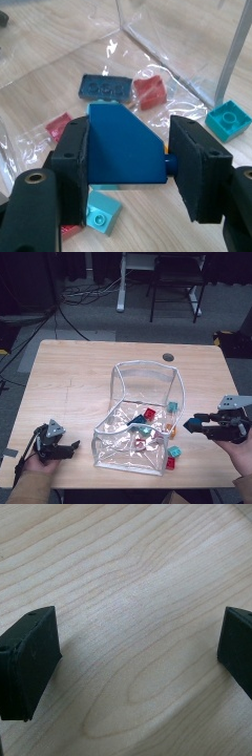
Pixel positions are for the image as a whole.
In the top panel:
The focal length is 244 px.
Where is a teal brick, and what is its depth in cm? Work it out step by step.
Location: (230, 118)
Opposite edges: (216, 107), (239, 133)
Size in pixels = sqrt((239 - 216)^2 + (133 - 107)^2) = 35 px
True size: about 3.5 cm
Distance = focal length * true size / size in pixels = 244 * 3.5 / 35 = 24.4 cm
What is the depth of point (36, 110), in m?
0.318
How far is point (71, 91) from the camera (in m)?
0.326
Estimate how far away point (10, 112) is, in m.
0.322
